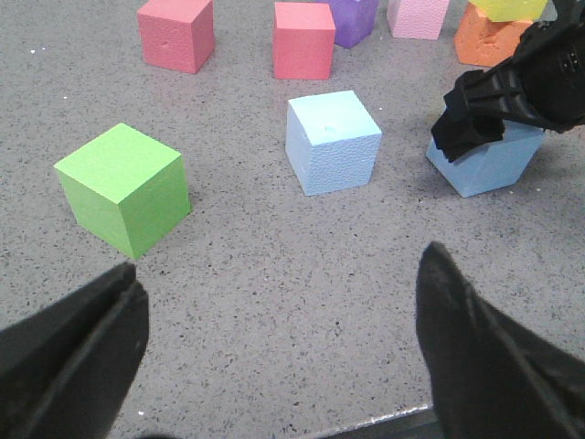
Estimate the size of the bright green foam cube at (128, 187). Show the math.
Actual span ≈ 8.6 cm
Opposite edges: (96, 137), (161, 238)
Apparent span = √((161 - 96)² + (238 - 137)²) = 120 px
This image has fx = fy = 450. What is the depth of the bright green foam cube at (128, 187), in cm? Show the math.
Depth = focal length · actual span / apparent span = 450 · 8.6 / 120 = 32.2 cm
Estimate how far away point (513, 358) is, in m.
0.07
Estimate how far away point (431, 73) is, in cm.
53.5
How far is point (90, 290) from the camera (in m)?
0.09
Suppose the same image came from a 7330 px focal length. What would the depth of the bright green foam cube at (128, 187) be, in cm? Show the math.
Depth = focal length · actual span / apparent span = 7330 · 8.6 / 120 = 525.3 cm
